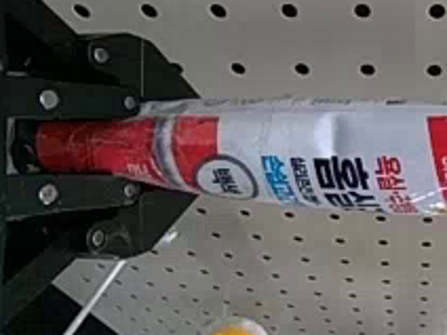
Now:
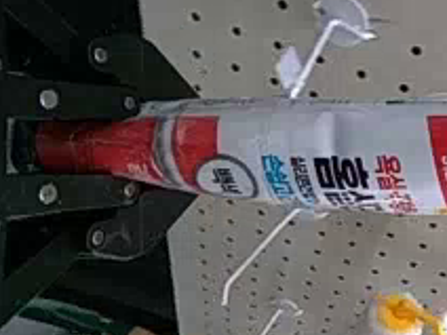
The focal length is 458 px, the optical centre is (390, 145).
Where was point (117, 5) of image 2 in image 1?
out of view
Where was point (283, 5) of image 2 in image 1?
out of view
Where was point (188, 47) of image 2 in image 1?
out of view
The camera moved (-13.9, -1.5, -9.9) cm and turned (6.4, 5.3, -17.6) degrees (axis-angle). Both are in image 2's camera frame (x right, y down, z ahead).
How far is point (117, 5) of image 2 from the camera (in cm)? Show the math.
In image 1: out of view, so can't triangulate
Depth by eye ≈ 33.9 cm
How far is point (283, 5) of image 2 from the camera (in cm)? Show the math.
In image 1: out of view, so can't triangulate
Depth by eye ≈ 28.4 cm
